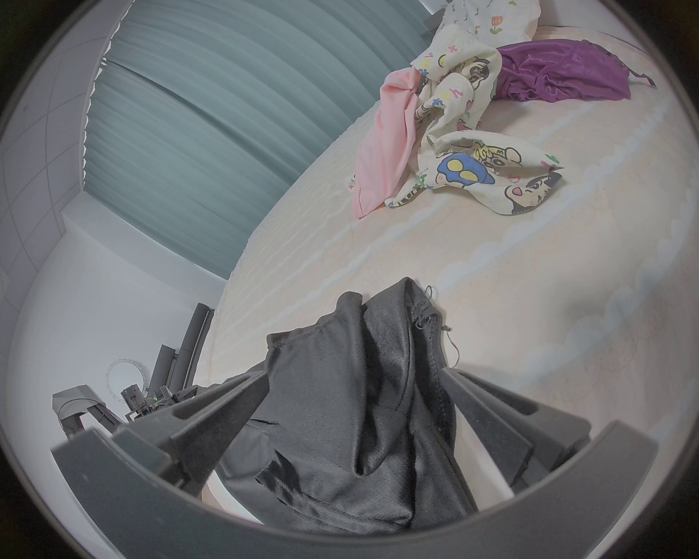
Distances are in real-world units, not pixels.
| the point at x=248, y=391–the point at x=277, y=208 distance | 1.110 m. |
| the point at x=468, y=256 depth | 0.121 m. |
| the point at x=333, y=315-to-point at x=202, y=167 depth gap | 1.067 m. |
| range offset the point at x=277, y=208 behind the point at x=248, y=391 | 0.942 m. |
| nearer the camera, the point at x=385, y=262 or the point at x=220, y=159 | The point at x=385, y=262. |
